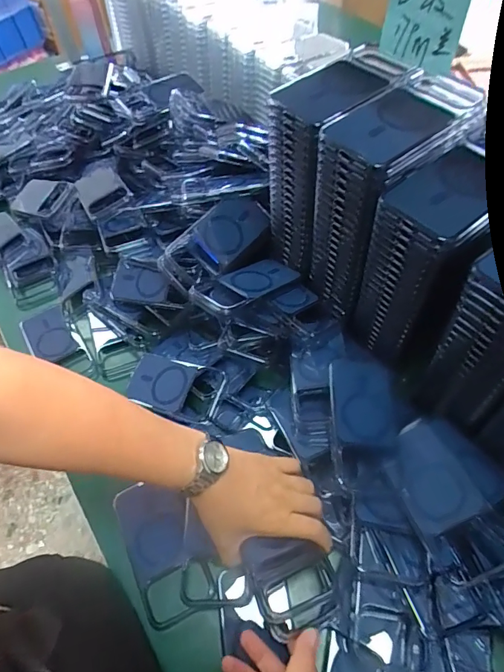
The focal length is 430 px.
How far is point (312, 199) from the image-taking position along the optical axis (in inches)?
19.00

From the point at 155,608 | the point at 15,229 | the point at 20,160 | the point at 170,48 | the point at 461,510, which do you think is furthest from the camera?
the point at 170,48

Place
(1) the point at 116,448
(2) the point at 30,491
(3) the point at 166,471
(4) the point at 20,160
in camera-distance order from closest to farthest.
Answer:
(1) the point at 116,448 < (3) the point at 166,471 < (4) the point at 20,160 < (2) the point at 30,491

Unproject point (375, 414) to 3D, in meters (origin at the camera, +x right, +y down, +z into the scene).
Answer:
(0.136, 0.086, 0.470)

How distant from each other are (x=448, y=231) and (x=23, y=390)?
0.342 meters

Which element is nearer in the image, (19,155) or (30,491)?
(19,155)

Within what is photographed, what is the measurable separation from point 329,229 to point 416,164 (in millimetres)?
110

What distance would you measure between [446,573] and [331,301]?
0.312 m

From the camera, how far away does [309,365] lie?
528 mm

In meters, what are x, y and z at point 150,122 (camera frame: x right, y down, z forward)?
(-0.176, -0.370, 0.739)

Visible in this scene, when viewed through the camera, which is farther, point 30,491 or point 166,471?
point 30,491

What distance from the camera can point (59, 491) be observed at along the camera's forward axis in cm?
128.5

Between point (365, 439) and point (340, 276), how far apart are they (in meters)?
0.189

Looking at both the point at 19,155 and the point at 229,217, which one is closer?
the point at 229,217

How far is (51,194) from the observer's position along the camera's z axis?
740 millimetres

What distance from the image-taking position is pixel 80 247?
0.708 m

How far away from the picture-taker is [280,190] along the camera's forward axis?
52.4 cm

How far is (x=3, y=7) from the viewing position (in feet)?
6.142

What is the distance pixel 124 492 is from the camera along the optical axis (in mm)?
513

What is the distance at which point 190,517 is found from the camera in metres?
0.497

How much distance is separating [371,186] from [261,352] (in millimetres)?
244

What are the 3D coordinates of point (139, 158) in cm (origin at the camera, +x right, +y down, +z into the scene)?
(-19.7, -31.3, 74.8)

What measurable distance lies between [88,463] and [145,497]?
22.5 cm
